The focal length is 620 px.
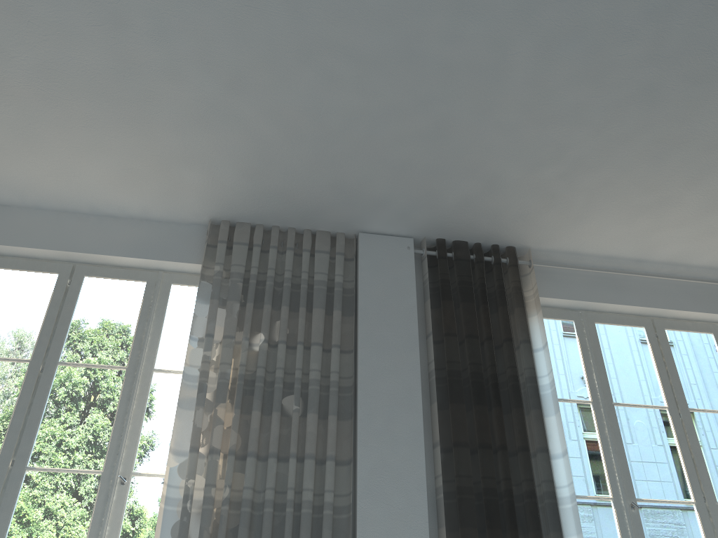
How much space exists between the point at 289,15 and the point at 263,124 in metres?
0.69

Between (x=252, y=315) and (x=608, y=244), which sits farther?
(x=608, y=244)

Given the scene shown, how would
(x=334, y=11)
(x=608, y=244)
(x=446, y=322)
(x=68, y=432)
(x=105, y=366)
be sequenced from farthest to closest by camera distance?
(x=608, y=244)
(x=446, y=322)
(x=105, y=366)
(x=68, y=432)
(x=334, y=11)

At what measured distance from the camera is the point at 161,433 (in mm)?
3458

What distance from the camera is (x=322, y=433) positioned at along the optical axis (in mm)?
3468

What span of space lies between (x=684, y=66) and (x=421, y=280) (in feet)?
6.41

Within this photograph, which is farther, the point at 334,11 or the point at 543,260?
the point at 543,260

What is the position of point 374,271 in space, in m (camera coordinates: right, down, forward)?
(0.10, -0.04, 4.03)

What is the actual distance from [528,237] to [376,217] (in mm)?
1065

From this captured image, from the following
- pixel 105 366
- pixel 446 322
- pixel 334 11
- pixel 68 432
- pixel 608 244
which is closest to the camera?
pixel 334 11

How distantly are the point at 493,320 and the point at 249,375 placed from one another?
162 cm

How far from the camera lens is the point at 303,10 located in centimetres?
284

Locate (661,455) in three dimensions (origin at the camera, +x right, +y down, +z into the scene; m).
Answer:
(1.89, 1.12, 3.89)

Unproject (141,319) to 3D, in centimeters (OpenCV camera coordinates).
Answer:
(-133, 26, 381)

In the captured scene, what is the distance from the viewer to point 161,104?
3299 millimetres

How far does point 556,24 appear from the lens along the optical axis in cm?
289

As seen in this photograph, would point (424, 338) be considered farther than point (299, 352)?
Yes

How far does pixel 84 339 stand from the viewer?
369 cm

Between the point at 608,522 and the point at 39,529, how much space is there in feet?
10.1

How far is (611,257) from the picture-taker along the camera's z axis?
4.43 meters

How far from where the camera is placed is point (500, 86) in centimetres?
319

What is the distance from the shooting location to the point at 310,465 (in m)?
3.28

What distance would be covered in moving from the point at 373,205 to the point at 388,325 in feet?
2.54
